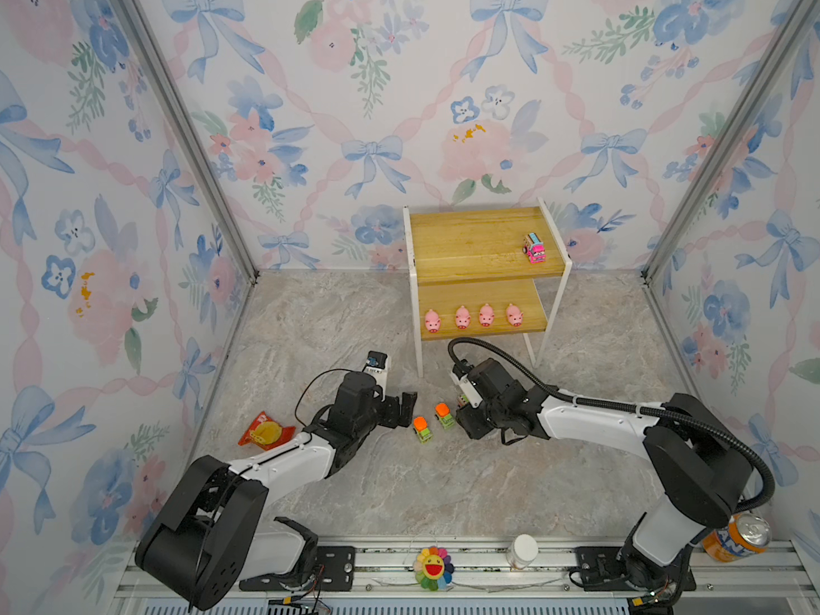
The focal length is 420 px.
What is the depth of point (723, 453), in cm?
48.5
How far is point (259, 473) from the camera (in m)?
0.493
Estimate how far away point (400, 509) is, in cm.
82.6
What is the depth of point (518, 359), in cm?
104.3
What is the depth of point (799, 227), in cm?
77.8
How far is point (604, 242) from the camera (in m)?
1.185
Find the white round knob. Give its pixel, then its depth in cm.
(524, 550), 70.8 cm
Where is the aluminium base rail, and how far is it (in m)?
(695, 587), 0.732 m
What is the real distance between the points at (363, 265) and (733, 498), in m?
1.006
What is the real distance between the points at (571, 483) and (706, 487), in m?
0.432
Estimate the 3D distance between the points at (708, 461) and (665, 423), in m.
0.057
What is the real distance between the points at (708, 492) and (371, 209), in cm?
90.5
